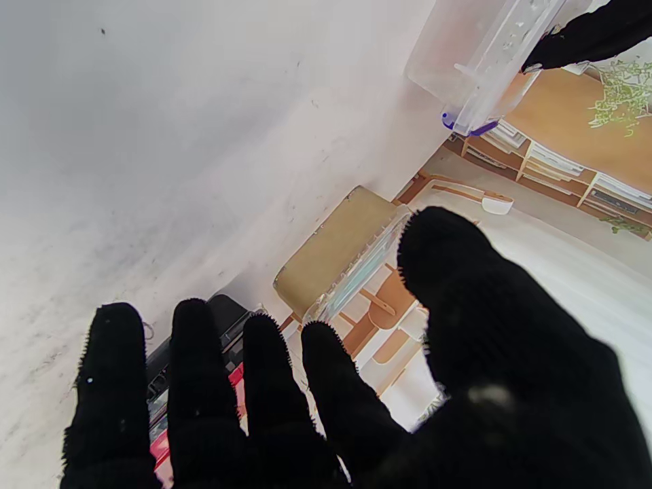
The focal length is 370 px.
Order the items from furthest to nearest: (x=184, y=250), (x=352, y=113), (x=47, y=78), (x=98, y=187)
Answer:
(x=352, y=113), (x=184, y=250), (x=98, y=187), (x=47, y=78)

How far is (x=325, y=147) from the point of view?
27.5 cm

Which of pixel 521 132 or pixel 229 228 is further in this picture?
pixel 521 132

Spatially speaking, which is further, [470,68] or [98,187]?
[470,68]

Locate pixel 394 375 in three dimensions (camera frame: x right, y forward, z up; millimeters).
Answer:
(97, 530, -188)

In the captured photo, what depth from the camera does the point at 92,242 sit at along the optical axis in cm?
15.4

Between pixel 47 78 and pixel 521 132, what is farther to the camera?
pixel 521 132

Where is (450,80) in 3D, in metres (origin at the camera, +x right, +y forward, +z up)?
(0.098, 0.295, 0.129)

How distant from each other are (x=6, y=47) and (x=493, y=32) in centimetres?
28.0

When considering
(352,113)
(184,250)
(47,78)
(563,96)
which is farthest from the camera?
(563,96)

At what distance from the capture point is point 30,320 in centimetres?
15.1

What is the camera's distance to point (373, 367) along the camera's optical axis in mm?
537

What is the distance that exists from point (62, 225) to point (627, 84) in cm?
92.0

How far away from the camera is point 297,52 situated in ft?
0.605

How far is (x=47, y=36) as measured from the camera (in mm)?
98

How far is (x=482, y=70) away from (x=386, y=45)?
79 millimetres

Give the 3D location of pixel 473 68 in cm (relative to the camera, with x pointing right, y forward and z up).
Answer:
(11.0, 28.1, 13.2)

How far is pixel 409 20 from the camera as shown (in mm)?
256

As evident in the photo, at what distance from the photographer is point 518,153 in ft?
2.487

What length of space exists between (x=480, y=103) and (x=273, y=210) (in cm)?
18.0

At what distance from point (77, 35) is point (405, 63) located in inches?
9.87

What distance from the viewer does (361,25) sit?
0.702 ft

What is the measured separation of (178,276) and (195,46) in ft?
0.437
